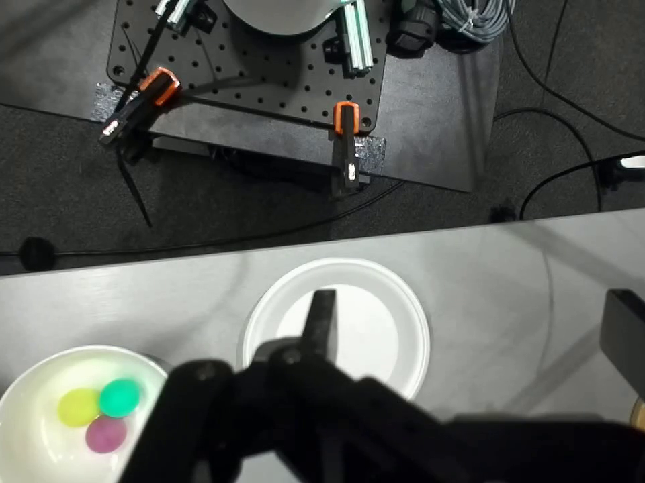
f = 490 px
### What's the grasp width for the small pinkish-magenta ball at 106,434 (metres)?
Around 0.039 metres.

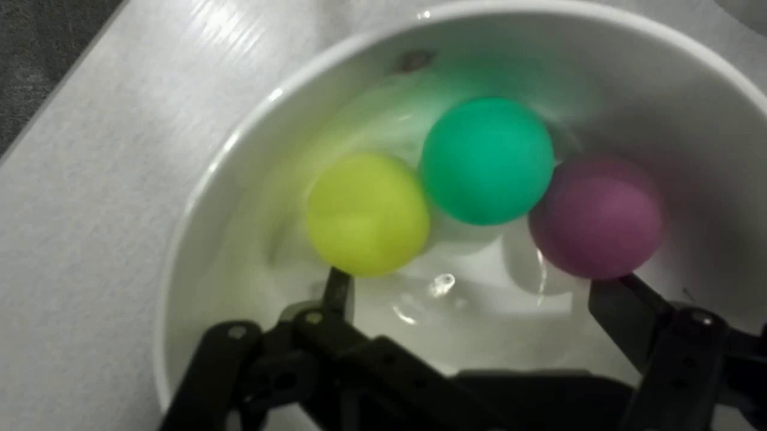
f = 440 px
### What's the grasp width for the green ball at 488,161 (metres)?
Around 0.040 metres.

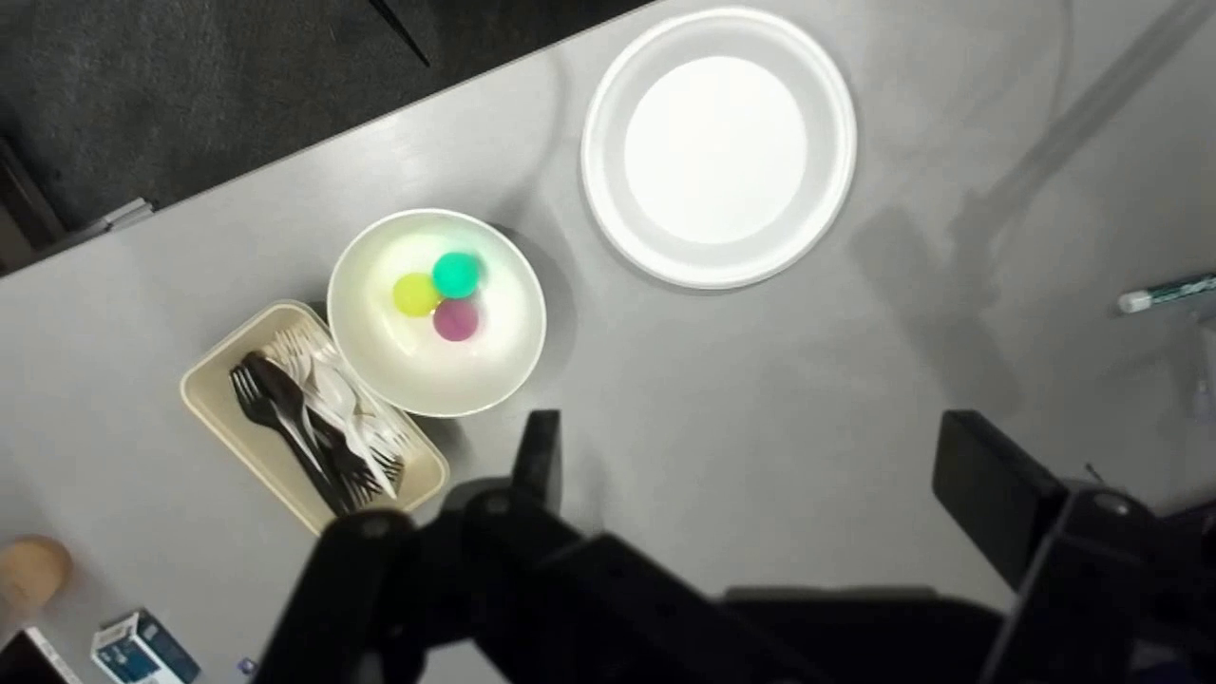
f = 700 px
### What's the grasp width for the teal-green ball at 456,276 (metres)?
Around 0.040 metres.

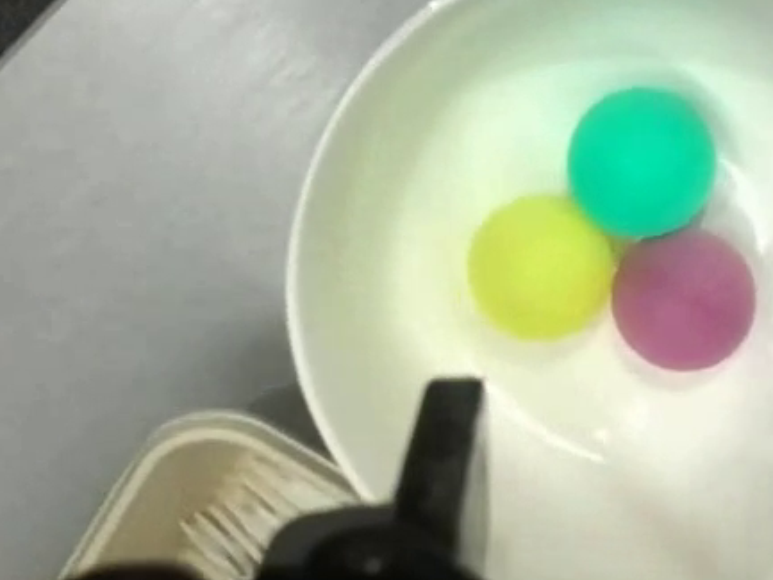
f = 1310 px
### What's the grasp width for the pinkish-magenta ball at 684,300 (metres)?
Around 0.038 metres.

